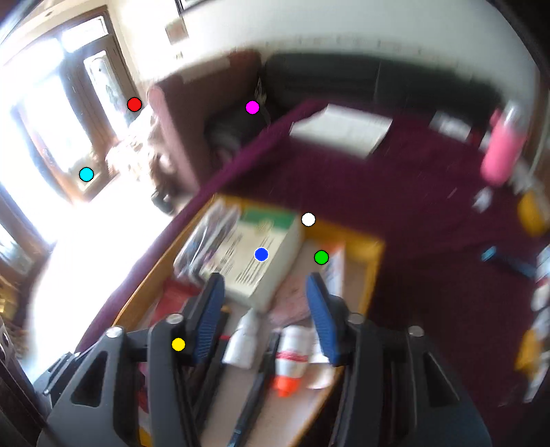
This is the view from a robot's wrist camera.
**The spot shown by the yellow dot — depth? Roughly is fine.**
66 millimetres

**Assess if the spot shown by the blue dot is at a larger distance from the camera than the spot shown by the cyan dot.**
no

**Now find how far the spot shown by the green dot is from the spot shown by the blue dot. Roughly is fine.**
68 millimetres

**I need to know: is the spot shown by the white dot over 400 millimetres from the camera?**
no

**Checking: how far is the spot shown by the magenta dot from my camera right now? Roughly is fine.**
1233 millimetres

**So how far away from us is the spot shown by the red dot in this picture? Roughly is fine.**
2190 millimetres

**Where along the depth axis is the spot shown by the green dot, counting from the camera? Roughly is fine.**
221 millimetres

